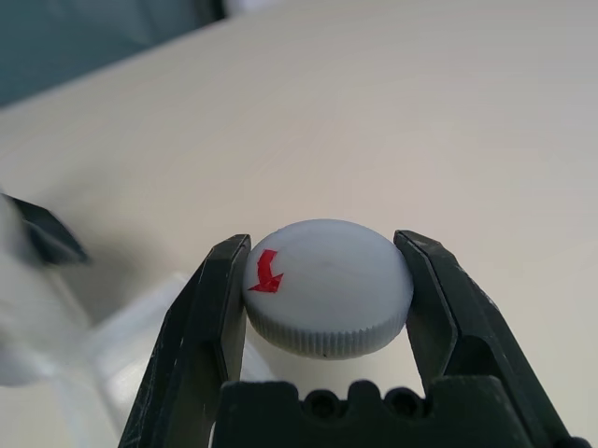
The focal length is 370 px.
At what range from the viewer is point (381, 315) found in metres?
0.099

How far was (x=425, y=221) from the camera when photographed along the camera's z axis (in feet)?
0.992

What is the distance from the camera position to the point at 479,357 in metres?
0.078

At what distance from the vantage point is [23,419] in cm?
24.0

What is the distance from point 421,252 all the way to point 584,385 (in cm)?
18.6

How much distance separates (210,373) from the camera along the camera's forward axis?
80 millimetres

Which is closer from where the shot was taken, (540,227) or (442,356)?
(442,356)

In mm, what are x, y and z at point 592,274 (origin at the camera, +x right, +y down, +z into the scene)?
(213, 36, 258)

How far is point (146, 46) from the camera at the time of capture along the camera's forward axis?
1235 mm

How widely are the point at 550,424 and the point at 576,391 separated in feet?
0.653

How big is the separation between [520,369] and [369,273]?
4.6 centimetres

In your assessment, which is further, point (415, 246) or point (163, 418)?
point (415, 246)

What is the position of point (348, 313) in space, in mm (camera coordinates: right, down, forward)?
(15, 24, 99)

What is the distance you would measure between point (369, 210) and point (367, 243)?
0.205 metres

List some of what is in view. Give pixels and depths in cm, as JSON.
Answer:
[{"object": "grey cap", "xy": [328, 287], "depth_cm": 10.4}]

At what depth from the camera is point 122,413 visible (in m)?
0.232

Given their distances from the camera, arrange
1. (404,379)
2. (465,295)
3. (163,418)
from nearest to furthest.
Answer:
(163,418)
(465,295)
(404,379)

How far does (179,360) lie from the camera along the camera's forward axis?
0.073m
